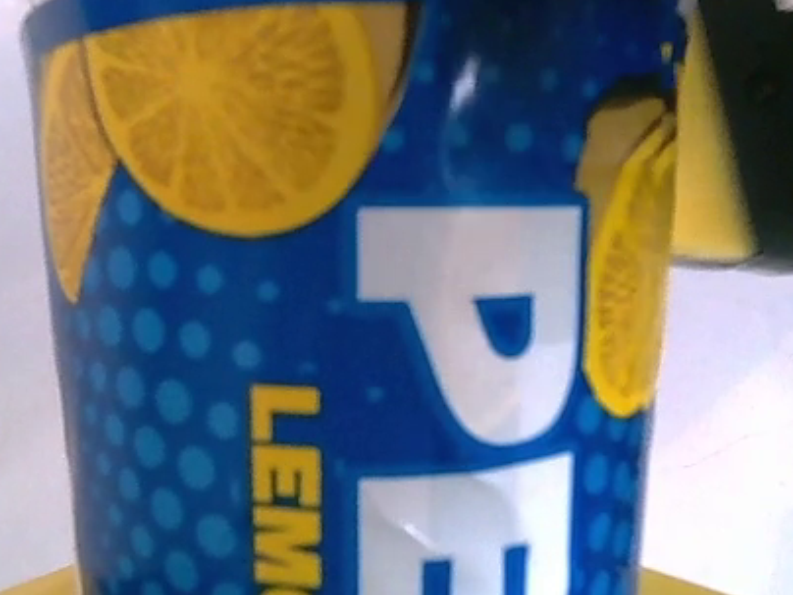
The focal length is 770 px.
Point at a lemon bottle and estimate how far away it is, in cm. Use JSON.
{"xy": [368, 354], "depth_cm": 4.9}
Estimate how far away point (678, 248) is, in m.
0.13
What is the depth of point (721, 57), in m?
0.12
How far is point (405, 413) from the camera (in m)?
0.05
